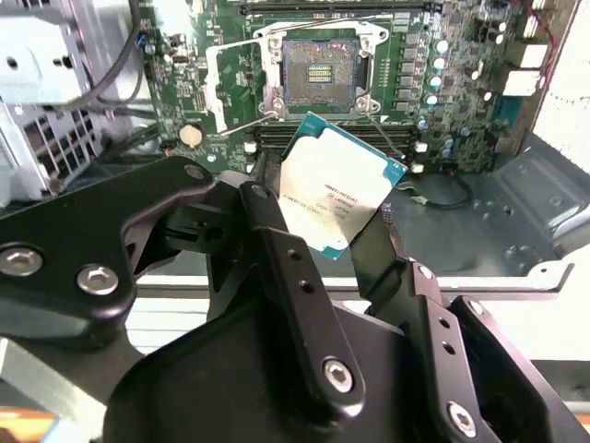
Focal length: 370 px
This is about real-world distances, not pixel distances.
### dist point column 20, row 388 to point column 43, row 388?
0.6 centimeters

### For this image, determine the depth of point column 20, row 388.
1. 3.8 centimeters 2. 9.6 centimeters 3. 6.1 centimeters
3. 6.1 centimeters

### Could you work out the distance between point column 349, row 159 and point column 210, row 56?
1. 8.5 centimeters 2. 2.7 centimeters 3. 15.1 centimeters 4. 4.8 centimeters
3. 15.1 centimeters

